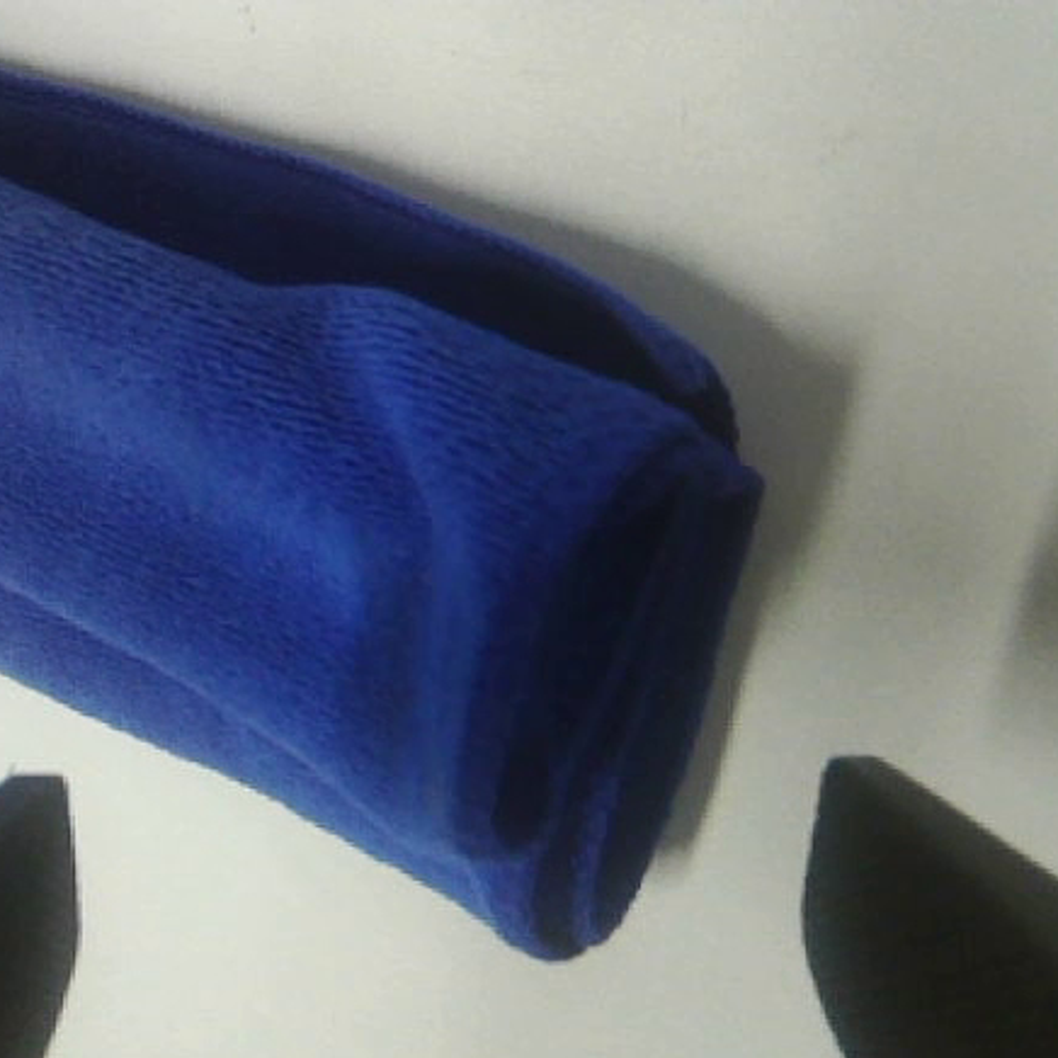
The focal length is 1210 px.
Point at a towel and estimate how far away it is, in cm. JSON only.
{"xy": [185, 425], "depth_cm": 14.3}
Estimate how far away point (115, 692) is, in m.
0.182
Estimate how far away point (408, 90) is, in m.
0.162
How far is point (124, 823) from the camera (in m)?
0.235
